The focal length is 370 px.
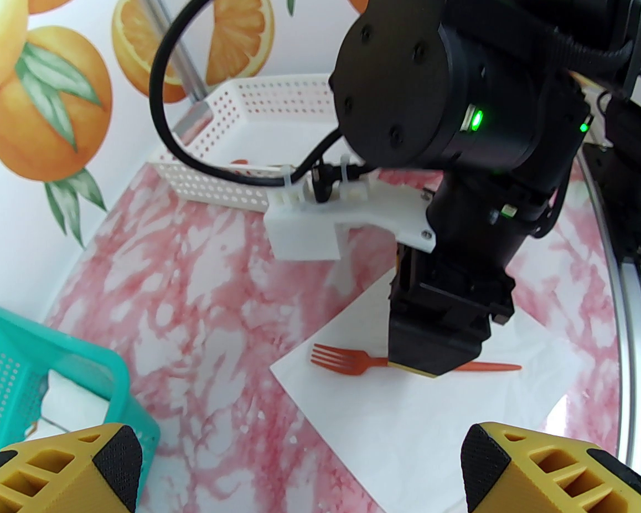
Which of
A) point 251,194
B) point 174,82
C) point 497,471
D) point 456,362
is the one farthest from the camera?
point 174,82

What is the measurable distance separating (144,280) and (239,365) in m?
0.190

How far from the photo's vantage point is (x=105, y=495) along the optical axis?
64mm

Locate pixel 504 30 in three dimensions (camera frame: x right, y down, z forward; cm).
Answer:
(6.1, -7.4, 9.2)

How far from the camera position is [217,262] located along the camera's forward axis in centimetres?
41.7

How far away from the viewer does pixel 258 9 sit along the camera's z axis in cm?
57.7

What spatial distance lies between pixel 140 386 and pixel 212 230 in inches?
8.22

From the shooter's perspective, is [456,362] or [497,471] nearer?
[497,471]

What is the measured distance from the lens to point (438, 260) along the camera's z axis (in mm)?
183

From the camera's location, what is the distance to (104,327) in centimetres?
39.8

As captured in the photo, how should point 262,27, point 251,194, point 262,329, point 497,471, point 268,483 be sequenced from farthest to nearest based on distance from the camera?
point 262,27
point 251,194
point 262,329
point 268,483
point 497,471

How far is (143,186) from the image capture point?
56.5cm

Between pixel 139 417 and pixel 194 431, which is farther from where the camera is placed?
pixel 194 431

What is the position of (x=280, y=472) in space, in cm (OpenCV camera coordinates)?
(-3.0, 17.2, 26.1)

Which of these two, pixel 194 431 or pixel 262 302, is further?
pixel 262 302

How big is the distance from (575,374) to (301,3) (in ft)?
2.223

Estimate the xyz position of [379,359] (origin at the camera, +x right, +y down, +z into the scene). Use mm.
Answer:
(49, 85, 299)

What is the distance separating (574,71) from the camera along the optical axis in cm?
10.5

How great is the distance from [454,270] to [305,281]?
210mm

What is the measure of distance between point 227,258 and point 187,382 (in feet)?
0.489

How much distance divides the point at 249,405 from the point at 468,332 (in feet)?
0.658

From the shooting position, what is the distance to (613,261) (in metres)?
0.297

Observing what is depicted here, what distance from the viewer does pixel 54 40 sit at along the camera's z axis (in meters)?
0.396
